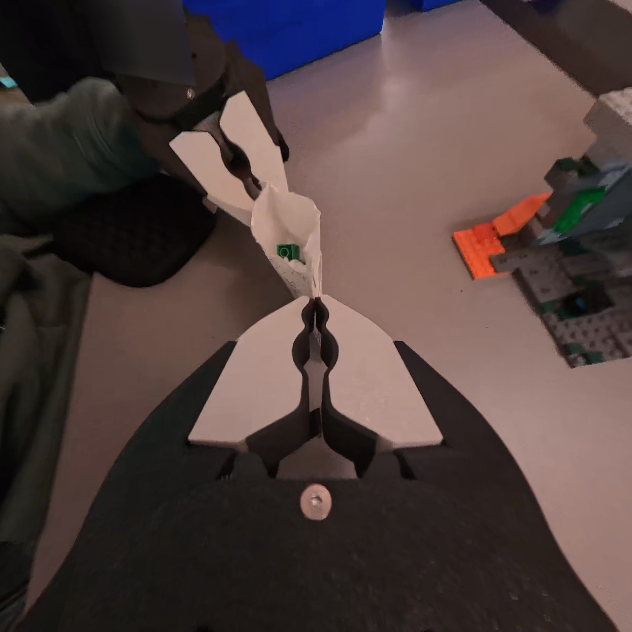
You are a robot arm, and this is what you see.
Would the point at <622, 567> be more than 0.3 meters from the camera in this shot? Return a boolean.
false
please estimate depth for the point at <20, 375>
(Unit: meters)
I'd estimate 0.186 meters.
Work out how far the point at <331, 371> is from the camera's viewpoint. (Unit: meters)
I'd say 0.083 meters.
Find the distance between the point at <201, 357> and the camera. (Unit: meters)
I'd say 0.217 meters.
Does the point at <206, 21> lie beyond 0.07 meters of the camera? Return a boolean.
true
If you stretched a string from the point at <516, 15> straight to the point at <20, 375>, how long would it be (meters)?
My estimate is 0.705 meters.
